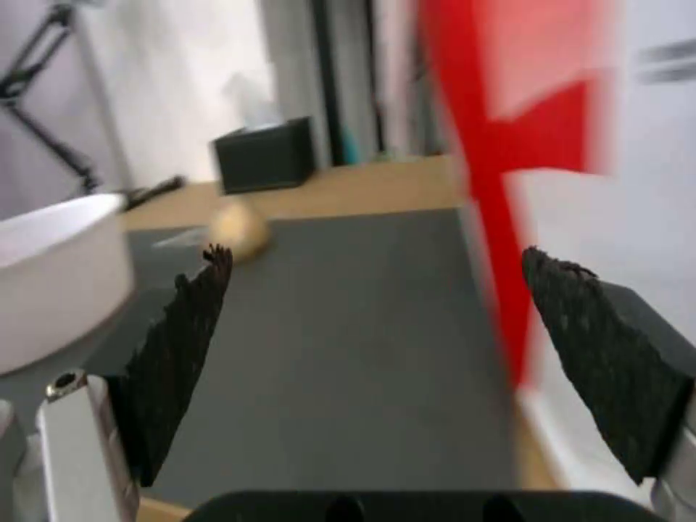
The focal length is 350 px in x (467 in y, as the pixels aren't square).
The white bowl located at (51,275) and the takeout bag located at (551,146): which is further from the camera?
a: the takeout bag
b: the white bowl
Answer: b
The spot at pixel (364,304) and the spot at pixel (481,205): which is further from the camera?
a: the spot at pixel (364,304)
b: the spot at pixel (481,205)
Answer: a
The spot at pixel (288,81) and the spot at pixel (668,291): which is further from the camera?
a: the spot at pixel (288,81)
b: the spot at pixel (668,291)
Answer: a
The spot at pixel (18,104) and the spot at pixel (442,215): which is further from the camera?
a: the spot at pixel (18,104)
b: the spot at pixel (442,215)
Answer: a
